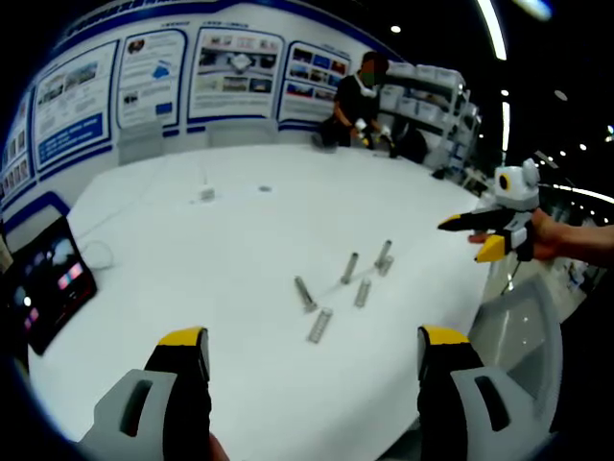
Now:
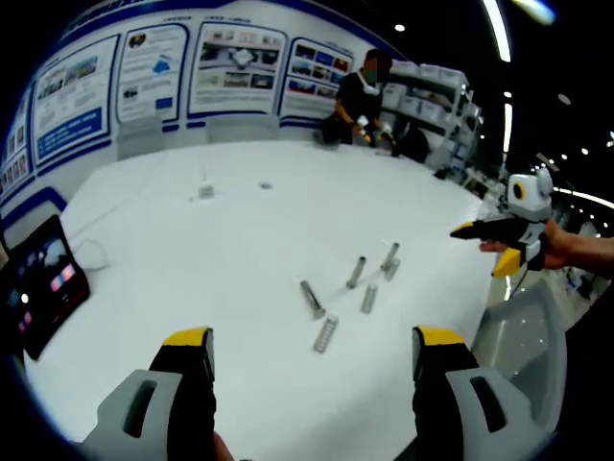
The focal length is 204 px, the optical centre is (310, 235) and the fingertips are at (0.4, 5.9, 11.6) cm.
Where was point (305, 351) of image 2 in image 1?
[299, 342]
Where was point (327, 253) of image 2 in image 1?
[322, 251]
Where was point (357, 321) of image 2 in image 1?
[351, 314]
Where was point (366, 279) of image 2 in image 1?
[359, 274]
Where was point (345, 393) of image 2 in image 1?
[340, 382]
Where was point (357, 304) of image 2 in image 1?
[351, 299]
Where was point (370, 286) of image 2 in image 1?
[364, 281]
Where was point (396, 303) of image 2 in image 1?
[390, 297]
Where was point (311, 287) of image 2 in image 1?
[304, 283]
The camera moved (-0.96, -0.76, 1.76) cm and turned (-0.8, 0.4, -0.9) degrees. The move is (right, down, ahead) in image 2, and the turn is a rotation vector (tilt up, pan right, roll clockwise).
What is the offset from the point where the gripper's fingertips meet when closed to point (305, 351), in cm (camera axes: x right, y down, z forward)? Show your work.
Match in image 1: (299, 342)
Lens distortion: too large to triangulate
Depth: about 21.3 cm
Right of the camera: about -0.5 cm
Down from the camera: about 13.6 cm
Offset = (right, down, depth) - fingertips = (-0.5, 13.6, 21.3) - (0.4, 5.9, 11.6) = (-0.9, 7.7, 9.7) cm
Between the fingers? no
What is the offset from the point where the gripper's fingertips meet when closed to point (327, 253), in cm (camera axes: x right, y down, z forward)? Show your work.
Match in image 1: (322, 251)
Lens distortion: small
With the camera's turn undone = (322, 251) rotated by (0.8, -0.4, 0.9) degrees = (320, 248)
Parallax in x = 320 - 327 = -7 px, too small to triangulate
Depth: about 36.6 cm
Right of the camera = (x - centre x) * depth / focal length = (327 - 310) * 36.6 / 204 = 3.1 cm
Down from the camera = (y - centre y) * depth / focal length = (253 - 235) * 36.6 / 204 = 3.2 cm
Offset = (right, down, depth) - fingertips = (3.1, 3.2, 36.6) - (0.4, 5.9, 11.6) = (2.7, -2.7, 25.0) cm
Between the fingers? no
